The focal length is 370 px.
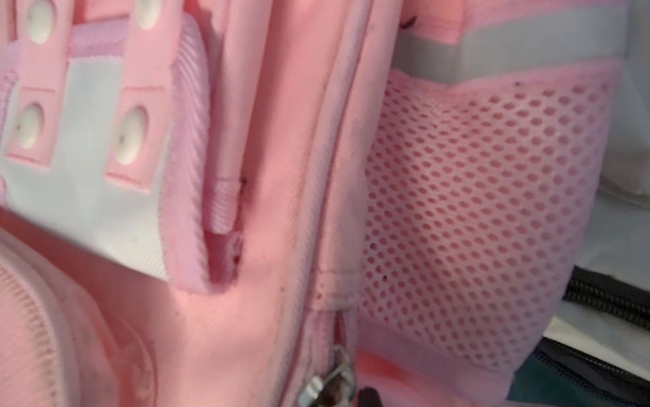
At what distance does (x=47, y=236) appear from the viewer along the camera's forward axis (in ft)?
0.380

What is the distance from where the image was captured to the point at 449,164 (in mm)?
88

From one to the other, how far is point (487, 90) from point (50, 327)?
0.120 m

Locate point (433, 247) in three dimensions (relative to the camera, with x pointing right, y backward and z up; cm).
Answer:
(2.7, -9.1, -1.0)

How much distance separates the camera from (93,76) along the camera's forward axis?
10.1 centimetres

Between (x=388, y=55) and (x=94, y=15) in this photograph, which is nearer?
(x=388, y=55)

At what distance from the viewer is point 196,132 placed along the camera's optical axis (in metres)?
0.078

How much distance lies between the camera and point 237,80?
79 millimetres

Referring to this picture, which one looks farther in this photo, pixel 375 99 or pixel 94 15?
pixel 94 15

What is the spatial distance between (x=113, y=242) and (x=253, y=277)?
0.039 metres

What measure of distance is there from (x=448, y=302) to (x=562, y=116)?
0.046 m

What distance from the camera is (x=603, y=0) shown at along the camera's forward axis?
71 millimetres

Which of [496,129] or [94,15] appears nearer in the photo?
[496,129]

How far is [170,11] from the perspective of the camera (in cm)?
8.3

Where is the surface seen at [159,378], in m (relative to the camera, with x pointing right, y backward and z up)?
(-0.044, -0.099, -0.043)

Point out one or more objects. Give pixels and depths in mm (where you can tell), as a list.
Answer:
- metal slider (331, 392): 78 mm
- mesh side pocket (477, 233)

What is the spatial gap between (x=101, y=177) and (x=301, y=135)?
57 mm

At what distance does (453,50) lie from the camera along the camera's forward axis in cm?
8.6
